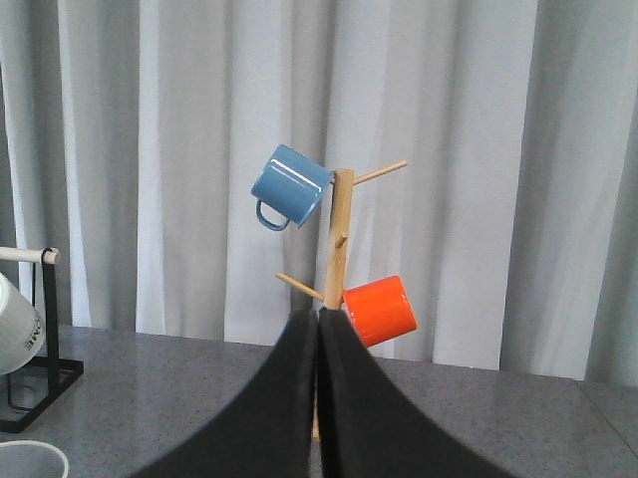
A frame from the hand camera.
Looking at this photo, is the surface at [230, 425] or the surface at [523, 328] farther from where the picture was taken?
the surface at [523, 328]
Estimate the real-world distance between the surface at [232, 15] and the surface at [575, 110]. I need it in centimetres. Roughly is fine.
~46 centimetres
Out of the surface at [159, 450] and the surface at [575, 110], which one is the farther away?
the surface at [575, 110]
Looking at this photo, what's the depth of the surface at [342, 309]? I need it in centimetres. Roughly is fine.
~56 centimetres
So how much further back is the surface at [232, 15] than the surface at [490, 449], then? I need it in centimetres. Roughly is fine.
~13 centimetres
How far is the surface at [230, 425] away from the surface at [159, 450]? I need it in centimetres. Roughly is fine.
~50 centimetres
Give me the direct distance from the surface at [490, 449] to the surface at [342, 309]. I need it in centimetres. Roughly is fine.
~22 centimetres
